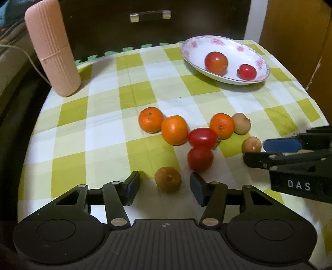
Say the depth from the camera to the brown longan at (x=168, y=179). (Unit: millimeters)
147 mm

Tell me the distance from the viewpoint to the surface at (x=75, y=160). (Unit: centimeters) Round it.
18 cm

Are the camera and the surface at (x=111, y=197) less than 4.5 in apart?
yes

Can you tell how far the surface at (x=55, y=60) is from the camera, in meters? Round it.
0.18 m

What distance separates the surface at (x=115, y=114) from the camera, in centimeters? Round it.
22 cm

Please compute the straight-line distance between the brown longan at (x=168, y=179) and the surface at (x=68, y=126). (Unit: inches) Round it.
7 in

